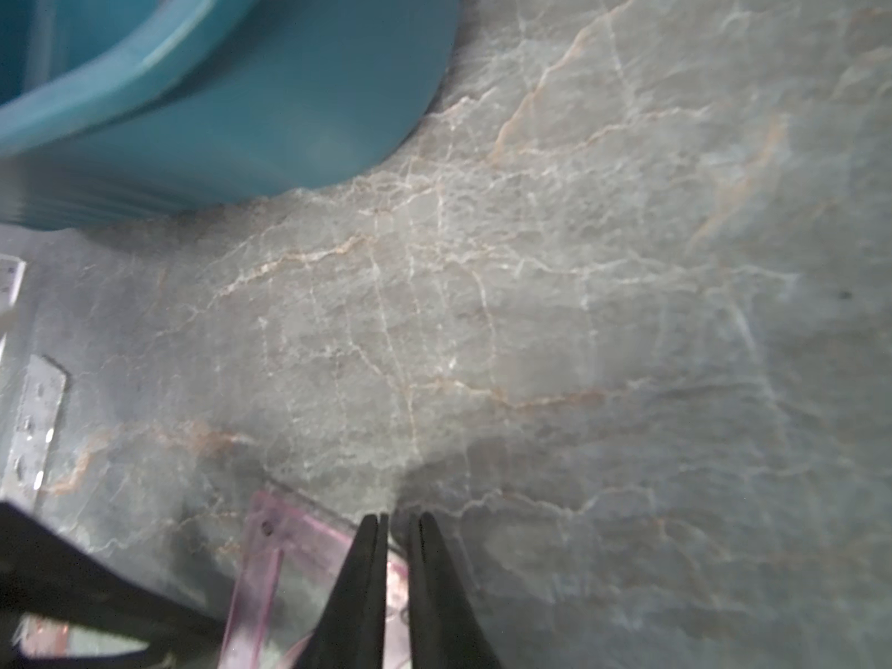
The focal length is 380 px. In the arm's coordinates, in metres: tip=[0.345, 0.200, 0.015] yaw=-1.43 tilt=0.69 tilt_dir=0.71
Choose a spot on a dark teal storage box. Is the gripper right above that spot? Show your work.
Dark teal storage box: pixel (43, 112)
Spot straight below the gripper: (405, 530)
Offset right in the picture ≈ -0.040 m
Offset up in the picture ≈ 0.082 m
Picture right, in the arm's axes = (cos(yaw), sin(yaw)) = (cos(-1.43), sin(-1.43)) = (0.140, -0.990)
Picture up, in the arm's axes = (-sin(yaw), cos(yaw)) = (0.990, 0.140)
Move = offset right · picture right + offset up · picture up = -0.040 · (0.140, -0.990) + 0.082 · (0.990, 0.140) = (0.076, 0.051) m
Target = tip + move = (0.345, 0.200) + (0.076, 0.051) = (0.421, 0.251) m
Length of the move = √(0.076² + 0.051²) = 0.092 m
Lined up (within 0.02 m)? 0.092 ≥ 0.02, so no
